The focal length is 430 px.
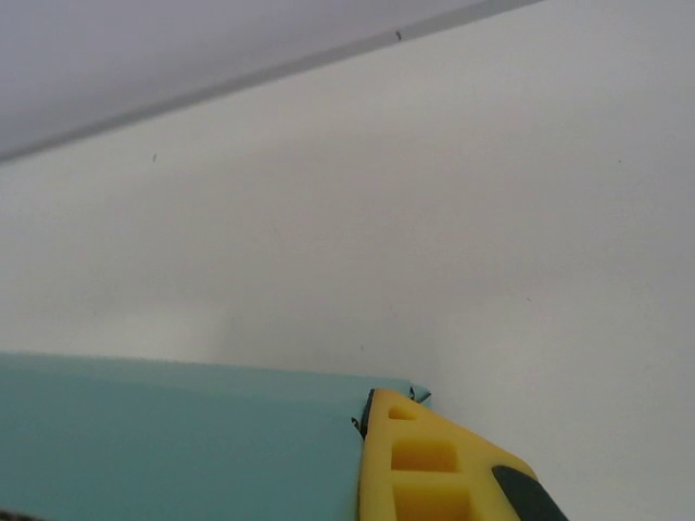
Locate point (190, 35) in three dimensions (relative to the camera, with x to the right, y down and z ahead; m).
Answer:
(-0.135, -0.191, 0.358)

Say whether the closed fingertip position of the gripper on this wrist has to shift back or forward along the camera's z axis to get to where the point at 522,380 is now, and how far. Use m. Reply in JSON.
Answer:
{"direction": "forward", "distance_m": 0.126}

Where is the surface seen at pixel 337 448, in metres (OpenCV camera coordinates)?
(-0.002, 0.032, 0.071)

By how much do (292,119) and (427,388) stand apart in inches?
9.26

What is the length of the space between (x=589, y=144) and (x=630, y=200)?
0.044 meters

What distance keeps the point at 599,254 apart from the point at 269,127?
0.260 meters

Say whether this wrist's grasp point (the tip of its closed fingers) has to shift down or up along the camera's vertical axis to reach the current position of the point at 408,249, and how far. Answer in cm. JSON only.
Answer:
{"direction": "up", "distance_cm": 4.2}

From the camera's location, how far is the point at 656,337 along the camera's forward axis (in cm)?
20.8

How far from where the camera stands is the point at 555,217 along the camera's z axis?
0.247 m

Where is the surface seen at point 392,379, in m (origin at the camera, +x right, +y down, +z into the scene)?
(0.024, 0.068, 0.241)

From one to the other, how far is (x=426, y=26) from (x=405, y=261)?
20.5cm

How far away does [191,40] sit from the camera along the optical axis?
362mm

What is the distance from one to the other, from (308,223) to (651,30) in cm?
25.8

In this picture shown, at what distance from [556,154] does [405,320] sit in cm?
14.0

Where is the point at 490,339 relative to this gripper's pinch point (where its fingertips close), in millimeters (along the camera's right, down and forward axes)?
(76, 8, 139)

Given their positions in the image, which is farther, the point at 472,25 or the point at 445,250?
the point at 472,25

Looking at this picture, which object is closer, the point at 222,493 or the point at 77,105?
the point at 222,493

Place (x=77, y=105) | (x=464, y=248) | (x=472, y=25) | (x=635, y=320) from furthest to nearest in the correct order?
(x=77, y=105)
(x=472, y=25)
(x=464, y=248)
(x=635, y=320)

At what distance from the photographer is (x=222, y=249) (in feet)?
1.042

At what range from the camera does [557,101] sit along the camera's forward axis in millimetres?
276

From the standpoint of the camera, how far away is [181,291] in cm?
31.4

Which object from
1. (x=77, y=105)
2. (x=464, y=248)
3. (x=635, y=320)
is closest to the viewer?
(x=635, y=320)

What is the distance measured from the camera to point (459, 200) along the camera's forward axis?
0.888 feet

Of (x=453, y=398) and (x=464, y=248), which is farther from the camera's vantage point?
(x=464, y=248)

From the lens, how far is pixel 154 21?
34.5cm

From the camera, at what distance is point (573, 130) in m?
0.264

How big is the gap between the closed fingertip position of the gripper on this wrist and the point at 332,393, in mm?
154
